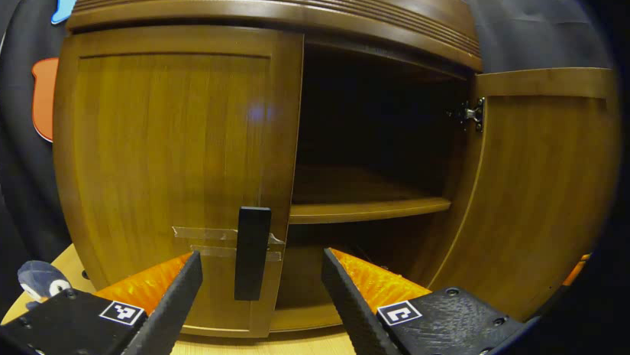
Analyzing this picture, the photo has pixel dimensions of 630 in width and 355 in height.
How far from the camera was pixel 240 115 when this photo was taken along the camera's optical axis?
0.665 ft

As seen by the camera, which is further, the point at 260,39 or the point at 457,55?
the point at 457,55

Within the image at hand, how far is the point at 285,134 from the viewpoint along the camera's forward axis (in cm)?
22.4

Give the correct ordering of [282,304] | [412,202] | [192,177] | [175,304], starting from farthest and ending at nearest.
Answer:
[282,304], [412,202], [192,177], [175,304]

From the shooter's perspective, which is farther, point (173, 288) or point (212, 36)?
point (212, 36)

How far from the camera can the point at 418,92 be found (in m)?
0.40

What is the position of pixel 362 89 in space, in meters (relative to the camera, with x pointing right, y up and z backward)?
(0.109, 0.209, -0.492)

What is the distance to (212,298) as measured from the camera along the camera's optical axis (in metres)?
0.27

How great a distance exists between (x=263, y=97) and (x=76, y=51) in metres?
0.20

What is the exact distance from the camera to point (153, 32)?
142 millimetres

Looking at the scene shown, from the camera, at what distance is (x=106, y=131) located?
0.527 ft

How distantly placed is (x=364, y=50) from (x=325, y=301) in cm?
46.0

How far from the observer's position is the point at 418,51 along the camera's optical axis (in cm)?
23.2

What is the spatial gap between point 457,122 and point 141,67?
1.334 ft

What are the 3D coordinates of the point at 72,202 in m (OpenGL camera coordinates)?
(-0.257, -0.044, -0.167)

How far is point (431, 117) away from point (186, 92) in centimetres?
37.5

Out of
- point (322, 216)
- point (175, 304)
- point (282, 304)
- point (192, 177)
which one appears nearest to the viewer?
point (175, 304)

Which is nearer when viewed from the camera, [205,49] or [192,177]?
[205,49]

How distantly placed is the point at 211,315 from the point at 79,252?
212 mm

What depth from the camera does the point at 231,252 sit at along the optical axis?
0.25 m

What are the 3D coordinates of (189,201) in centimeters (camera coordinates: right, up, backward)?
(-12.2, -3.0, -21.6)

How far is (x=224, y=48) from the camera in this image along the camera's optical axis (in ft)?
0.57

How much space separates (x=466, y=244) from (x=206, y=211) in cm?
35.5
